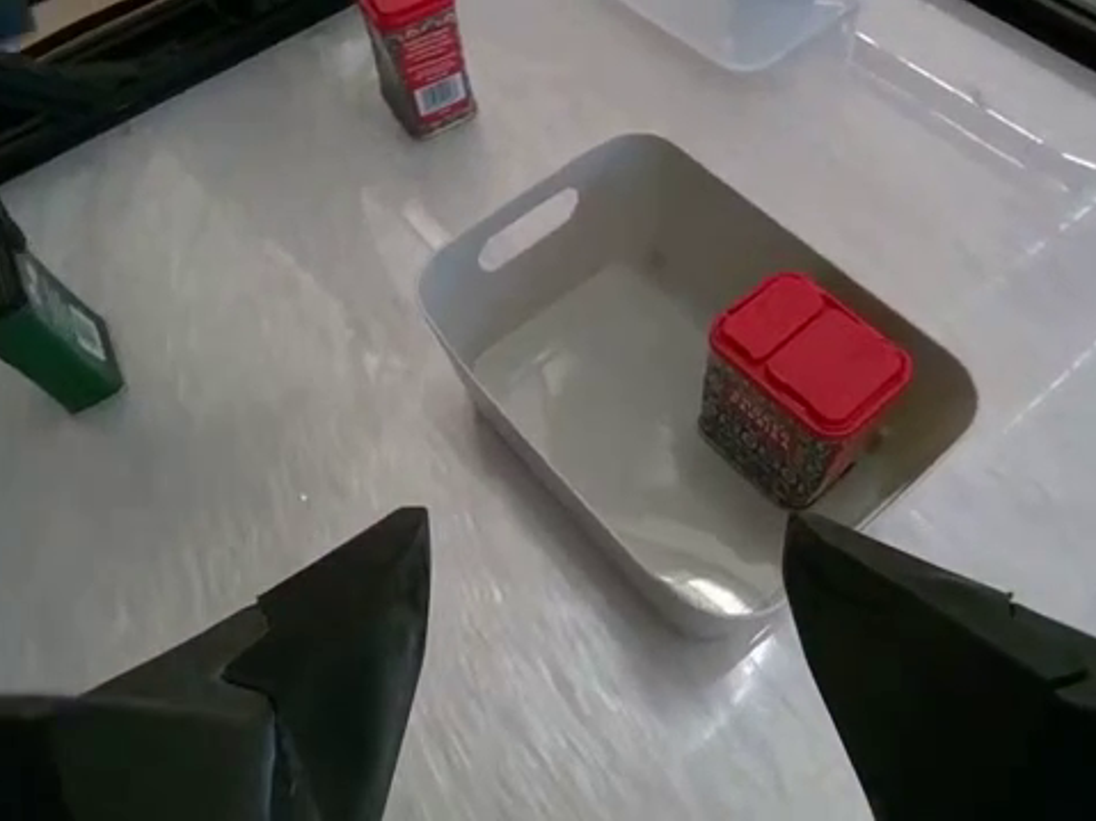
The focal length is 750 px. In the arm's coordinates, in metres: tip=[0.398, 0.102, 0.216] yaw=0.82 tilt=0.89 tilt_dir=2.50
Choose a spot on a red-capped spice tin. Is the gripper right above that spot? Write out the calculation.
Red-capped spice tin: pixel (449, 108)
Where the gripper would land: (640, 731)
Offset right in the picture ≈ -0.096 m
Offset up in the picture ≈ 0.355 m
Picture right, in the arm's axes = (cos(yaw), sin(yaw)) = (cos(0.82), sin(0.82)) = (0.682, 0.731)
Picture up, in the arm's axes = (-sin(yaw), cos(yaw)) = (-0.731, 0.682)
Move = offset right × picture right + offset up × picture up = -0.096 × (0.682, 0.731) + 0.355 × (-0.731, 0.682) = (-0.325, 0.172) m
Target = tip + move = (0.398, 0.102) + (-0.325, 0.172) = (0.073, 0.274) m
Length of the move = √((-0.325)² + 0.172²) = 0.368 m
Lined up (within 0.02 m)? 0.368 ≥ 0.02, so no
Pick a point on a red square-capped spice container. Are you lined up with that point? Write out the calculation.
Red square-capped spice container: pixel (804, 367)
Where the gripper would land: (640, 731)
Offset right in the picture ≈ 0.068 m
Offset up in the picture ≈ 0.111 m
Picture right, in the arm's axes = (cos(yaw), sin(yaw)) = (cos(0.82), sin(0.82)) = (0.682, 0.731)
Picture up, in the arm's axes = (-sin(yaw), cos(yaw)) = (-0.731, 0.682)
Move = offset right × picture right + offset up × picture up = 0.068 × (0.682, 0.731) + 0.111 × (-0.731, 0.682) = (-0.035, 0.125) m
Target = tip + move = (0.398, 0.102) + (-0.035, 0.125) = (0.363, 0.227) m
Length of the move = √((-0.035)² + 0.125²) = 0.130 m
Lined up (within 0.02 m)? 0.130 ≥ 0.02, so no
